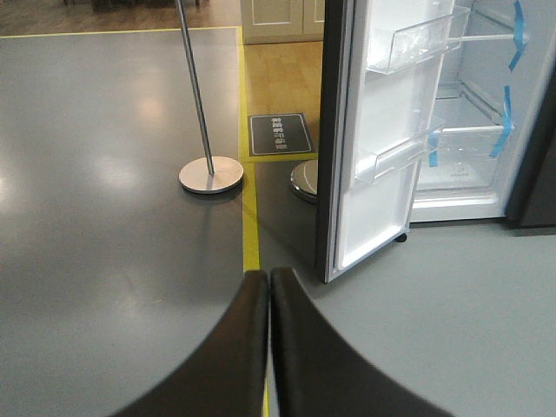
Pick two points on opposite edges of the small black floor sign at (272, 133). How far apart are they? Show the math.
Physical size ≈ 28.8 cm
Edges: (250, 135), (307, 132)
Size in the image = √((307 − 250)² + (135 − 132)²) = 57 px
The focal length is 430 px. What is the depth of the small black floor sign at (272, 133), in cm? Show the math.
Distance from the camera = focal length × physical size ÷ size in the image = 430 × 28.8 ÷ 57 = 217.3 cm
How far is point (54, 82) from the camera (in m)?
2.92
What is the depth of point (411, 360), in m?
1.08
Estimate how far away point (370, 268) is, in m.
1.35
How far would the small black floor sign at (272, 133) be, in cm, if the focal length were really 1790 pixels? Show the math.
Distance from the camera = focal length × physical size ÷ size in the image = 1790 × 28.8 ÷ 57 = 904.4 cm
